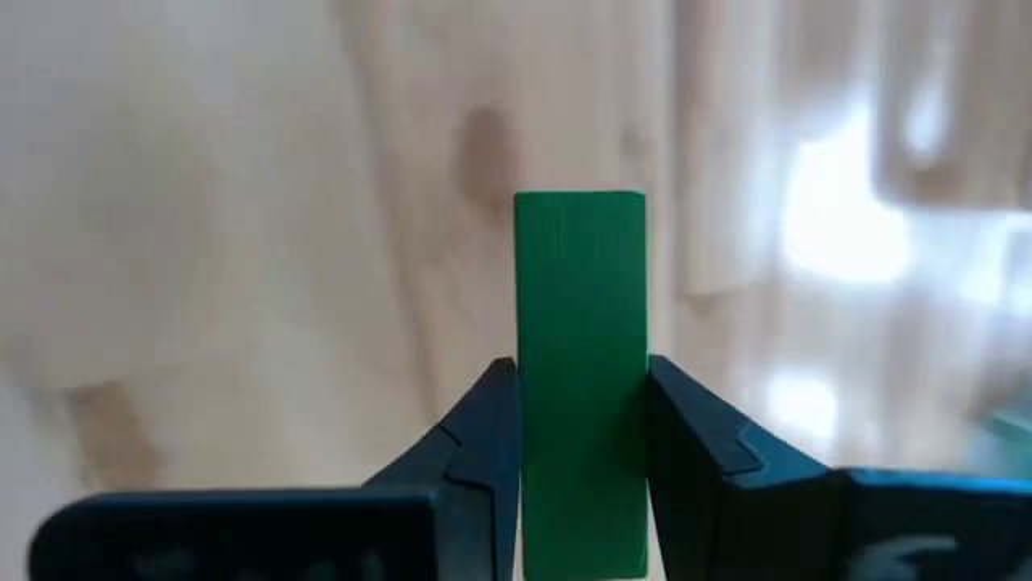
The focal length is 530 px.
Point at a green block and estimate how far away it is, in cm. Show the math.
Pixel: (582, 265)
Endpoints: (523, 387), (642, 385)
Size in the image = sqrt((642 - 523)**2 + (387 - 385)**2) = 119 px
Actual size ~ 2.1 cm
Distance = focal length * actual size / size in the image = 530 * 2.1 / 119 = 9.4 cm
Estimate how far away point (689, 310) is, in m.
0.198
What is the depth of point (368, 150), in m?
0.134
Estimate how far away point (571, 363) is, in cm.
9.3
